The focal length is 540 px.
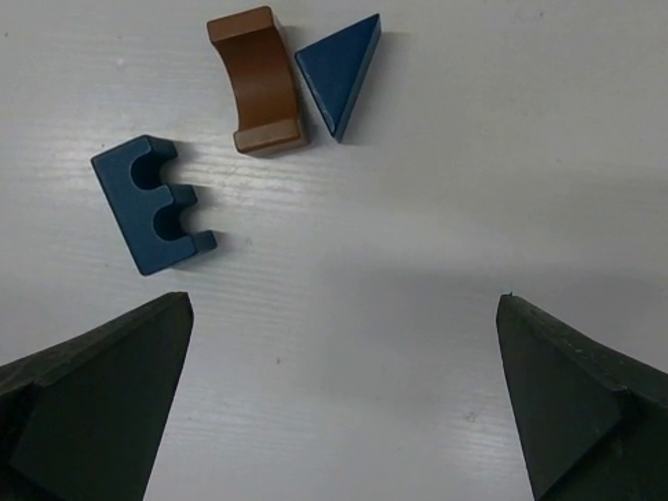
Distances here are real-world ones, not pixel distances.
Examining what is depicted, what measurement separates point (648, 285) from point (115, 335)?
24.4 centimetres

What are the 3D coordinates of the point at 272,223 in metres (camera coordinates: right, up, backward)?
(-0.030, 0.013, -0.271)

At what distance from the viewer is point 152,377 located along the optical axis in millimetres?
127

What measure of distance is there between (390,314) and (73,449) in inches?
7.46

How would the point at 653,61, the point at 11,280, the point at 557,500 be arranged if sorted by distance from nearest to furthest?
the point at 557,500 → the point at 653,61 → the point at 11,280

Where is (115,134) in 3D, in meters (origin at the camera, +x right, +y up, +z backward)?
(-0.109, 0.058, -0.274)

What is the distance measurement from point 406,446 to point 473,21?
0.21m

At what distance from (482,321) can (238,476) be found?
0.15 meters

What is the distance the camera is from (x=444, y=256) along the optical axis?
0.26m

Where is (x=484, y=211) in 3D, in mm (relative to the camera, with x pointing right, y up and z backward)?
(73, 19, -259)

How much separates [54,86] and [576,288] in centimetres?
27.8

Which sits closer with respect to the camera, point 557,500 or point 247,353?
point 557,500

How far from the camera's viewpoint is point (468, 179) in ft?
0.85

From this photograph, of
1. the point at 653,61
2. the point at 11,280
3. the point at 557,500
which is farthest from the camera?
the point at 11,280

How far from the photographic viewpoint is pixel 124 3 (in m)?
0.27

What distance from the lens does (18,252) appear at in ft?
0.94

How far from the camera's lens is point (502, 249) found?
260 mm

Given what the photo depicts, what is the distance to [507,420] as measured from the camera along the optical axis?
0.882 ft

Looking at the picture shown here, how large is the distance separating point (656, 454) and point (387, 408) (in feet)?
0.70

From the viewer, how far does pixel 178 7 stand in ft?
0.87

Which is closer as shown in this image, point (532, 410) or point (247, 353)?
point (532, 410)

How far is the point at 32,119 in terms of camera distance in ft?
0.91

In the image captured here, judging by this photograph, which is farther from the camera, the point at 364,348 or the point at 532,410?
the point at 364,348
